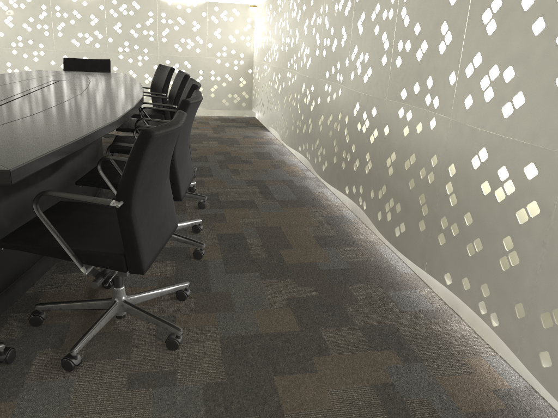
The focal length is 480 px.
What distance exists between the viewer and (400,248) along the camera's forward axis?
7.35 ft

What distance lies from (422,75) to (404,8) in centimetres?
49

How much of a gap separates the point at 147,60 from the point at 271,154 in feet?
8.30

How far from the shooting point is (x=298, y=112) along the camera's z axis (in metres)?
4.08

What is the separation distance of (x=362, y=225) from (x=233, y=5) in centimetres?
417

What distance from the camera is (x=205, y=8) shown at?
5.92 m

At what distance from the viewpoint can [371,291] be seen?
2094 mm

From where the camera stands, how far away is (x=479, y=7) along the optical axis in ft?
5.46

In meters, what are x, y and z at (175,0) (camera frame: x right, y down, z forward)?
(-1.25, -2.52, 5.83)

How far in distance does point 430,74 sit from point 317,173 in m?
1.54

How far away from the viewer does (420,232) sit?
2080mm

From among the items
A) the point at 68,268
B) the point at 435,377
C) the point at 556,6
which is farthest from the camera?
the point at 68,268

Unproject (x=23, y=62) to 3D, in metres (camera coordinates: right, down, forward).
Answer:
(-3.02, -1.74, 5.71)

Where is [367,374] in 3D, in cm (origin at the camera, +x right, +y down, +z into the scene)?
(29, 54, 156)

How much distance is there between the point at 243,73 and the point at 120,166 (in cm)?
425

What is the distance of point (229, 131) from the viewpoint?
5.50 metres

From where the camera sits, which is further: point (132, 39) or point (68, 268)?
point (132, 39)

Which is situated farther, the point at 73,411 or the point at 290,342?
the point at 290,342

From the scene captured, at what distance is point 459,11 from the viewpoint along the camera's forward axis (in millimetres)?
1776

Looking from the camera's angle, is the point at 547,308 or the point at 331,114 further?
the point at 331,114

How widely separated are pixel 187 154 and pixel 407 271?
1.18 m

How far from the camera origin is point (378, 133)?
2494mm

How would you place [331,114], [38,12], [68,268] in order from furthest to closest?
[38,12] → [331,114] → [68,268]
